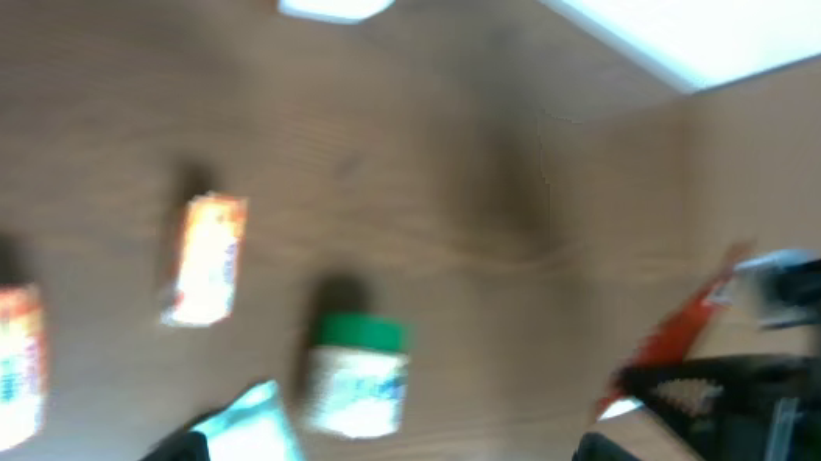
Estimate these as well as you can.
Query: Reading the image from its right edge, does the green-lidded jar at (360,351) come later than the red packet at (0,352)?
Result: No
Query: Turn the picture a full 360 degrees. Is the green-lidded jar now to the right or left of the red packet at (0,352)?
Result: Right
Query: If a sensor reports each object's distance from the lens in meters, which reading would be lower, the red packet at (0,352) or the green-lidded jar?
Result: The red packet
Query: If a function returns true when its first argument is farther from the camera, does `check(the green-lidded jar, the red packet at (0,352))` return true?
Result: Yes
